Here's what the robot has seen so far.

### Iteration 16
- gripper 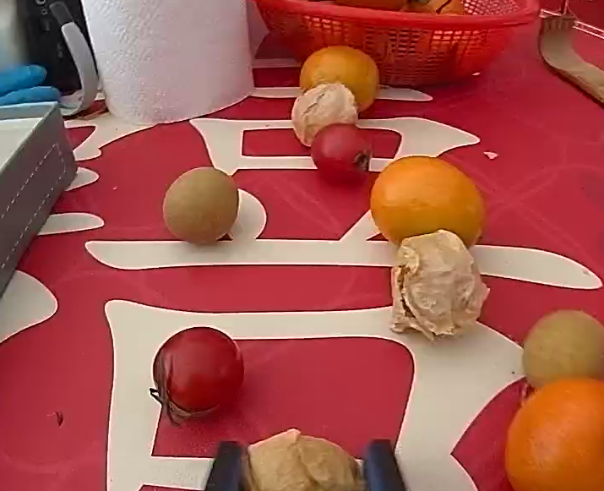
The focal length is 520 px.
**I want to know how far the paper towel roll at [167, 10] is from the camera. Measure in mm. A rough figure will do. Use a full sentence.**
From where the picture was taken, the paper towel roll at [167, 10] is about 206 mm away.

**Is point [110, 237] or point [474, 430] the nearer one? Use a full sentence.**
Between point [110, 237] and point [474, 430], the one that comes first in depth is point [474, 430].

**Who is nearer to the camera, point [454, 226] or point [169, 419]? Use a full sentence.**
Comparing how far point [454, 226] and point [169, 419] are from the camera, the nearer is point [169, 419].


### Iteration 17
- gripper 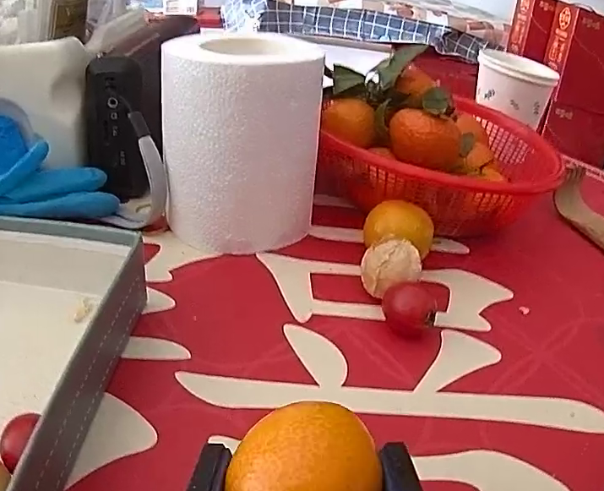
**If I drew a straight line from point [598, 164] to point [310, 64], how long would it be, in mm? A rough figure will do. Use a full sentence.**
As the crow flies, point [598, 164] to point [310, 64] is 1438 mm.

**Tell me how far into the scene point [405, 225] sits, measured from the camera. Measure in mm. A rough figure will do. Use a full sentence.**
Point [405, 225] appears at a camera distance of 249 mm.

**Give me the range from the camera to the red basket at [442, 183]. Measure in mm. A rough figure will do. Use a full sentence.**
From the lens, the red basket at [442, 183] is about 245 mm away.

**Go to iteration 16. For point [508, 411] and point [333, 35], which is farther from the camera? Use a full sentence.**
Between point [508, 411] and point [333, 35], the one lying at greater depth is point [333, 35].

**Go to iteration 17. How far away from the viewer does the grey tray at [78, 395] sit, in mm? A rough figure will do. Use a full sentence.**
The camera is separated from the grey tray at [78, 395] by 153 mm.

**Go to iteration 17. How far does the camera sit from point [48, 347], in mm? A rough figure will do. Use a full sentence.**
The camera depth at point [48, 347] is 193 mm.

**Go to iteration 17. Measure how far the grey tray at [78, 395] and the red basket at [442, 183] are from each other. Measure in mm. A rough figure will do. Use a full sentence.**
The distance of the grey tray at [78, 395] from the red basket at [442, 183] is about 185 mm.

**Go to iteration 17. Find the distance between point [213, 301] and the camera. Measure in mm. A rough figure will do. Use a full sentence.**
Point [213, 301] sits 231 mm from the camera.

